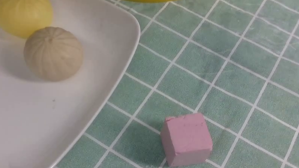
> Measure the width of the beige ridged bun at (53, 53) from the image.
The breadth of the beige ridged bun at (53, 53) is about 0.047 m.
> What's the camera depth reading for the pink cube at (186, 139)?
In this image, the depth of the pink cube at (186, 139) is roughly 0.259 m.
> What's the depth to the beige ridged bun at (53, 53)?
Along the camera's viewing axis, the beige ridged bun at (53, 53) is 0.284 m out.
